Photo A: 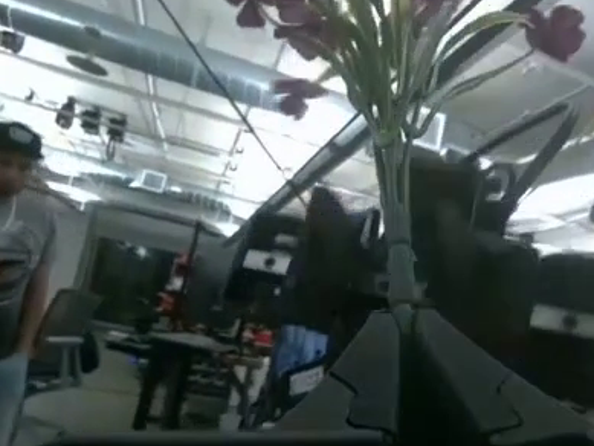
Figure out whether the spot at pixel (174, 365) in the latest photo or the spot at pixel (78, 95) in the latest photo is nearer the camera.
the spot at pixel (174, 365) in the latest photo

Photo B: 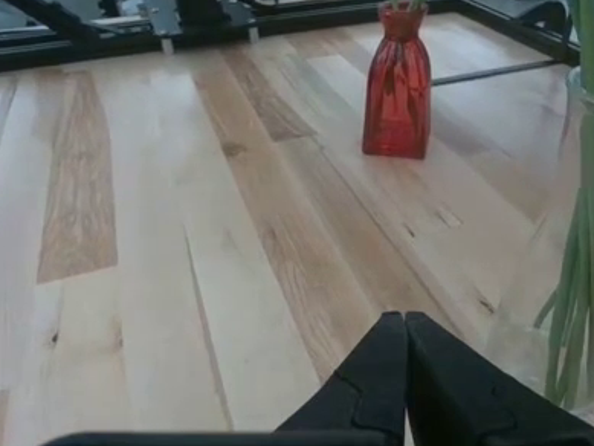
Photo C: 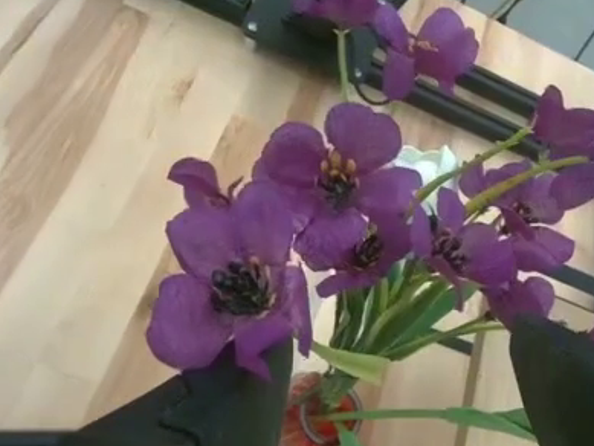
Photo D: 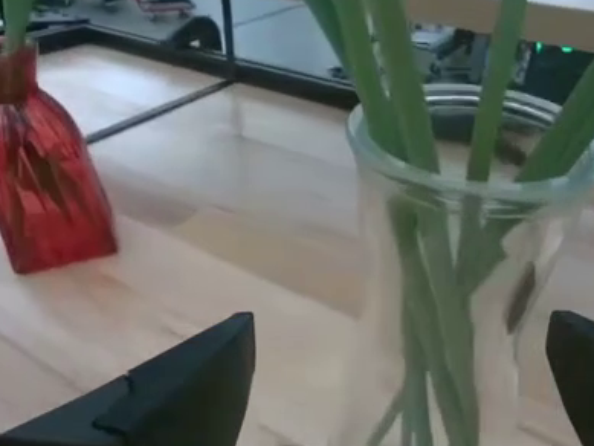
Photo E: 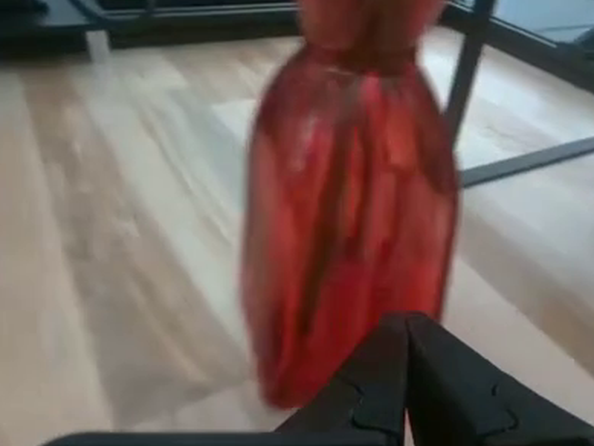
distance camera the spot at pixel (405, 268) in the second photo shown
about 0.29 m

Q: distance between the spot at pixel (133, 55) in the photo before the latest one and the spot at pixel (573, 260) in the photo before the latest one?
about 0.52 m

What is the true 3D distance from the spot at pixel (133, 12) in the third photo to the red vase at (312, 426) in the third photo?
about 0.40 m

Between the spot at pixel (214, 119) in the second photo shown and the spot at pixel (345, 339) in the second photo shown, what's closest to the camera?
the spot at pixel (345, 339) in the second photo shown

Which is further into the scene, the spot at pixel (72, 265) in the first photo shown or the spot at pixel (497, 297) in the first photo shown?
the spot at pixel (72, 265) in the first photo shown

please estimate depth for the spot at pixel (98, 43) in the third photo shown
about 0.46 m

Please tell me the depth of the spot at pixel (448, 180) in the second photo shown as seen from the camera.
about 0.37 m

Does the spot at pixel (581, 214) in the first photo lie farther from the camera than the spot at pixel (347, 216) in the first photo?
yes

